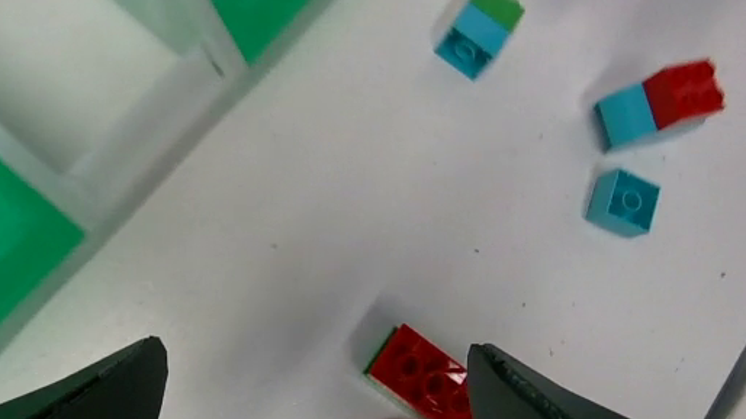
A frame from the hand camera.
**Question:** Tell me if the blue brick near [621, 208] is wider than 0.071 m.
A) No B) Yes
**Answer:** A) No

